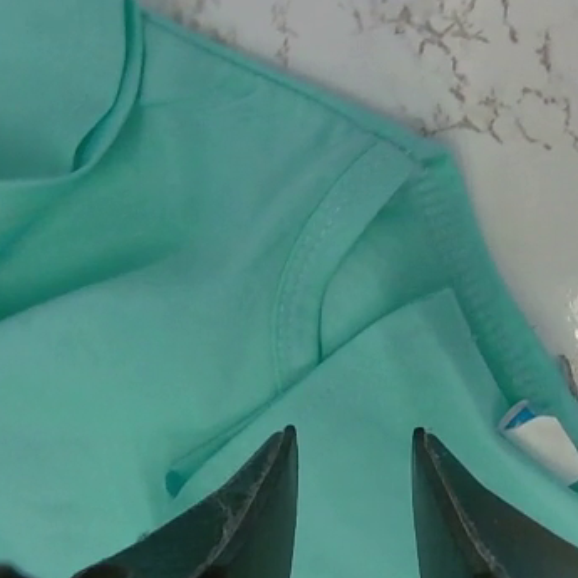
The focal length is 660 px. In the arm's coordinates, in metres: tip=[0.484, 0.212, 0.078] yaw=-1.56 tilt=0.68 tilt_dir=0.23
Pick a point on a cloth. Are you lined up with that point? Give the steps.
Cloth: pixel (126, 253)
Where the gripper would land if lowered straight down: (384, 387)
Offset right in the picture: about -0.084 m
Offset up in the picture: about 0.040 m
Picture right, in the arm's axes = (cos(yaw), sin(yaw)) = (cos(-1.56), sin(-1.56)) = (0.011, -1.000)
Picture up, in the arm's axes = (-sin(yaw), cos(yaw)) = (1.000, 0.011)
Move = offset right * picture right + offset up * picture up = -0.084 * (0.011, -1.000) + 0.040 * (1.000, 0.011) = (0.039, 0.084) m
New position = tip + move = (0.484, 0.212) + (0.039, 0.084) = (0.523, 0.296) m
Length of the move = sqrt(0.039^2 + 0.084^2) = 0.093 m
Lined up (within 0.02 m)? 0.093 >= 0.02, so no
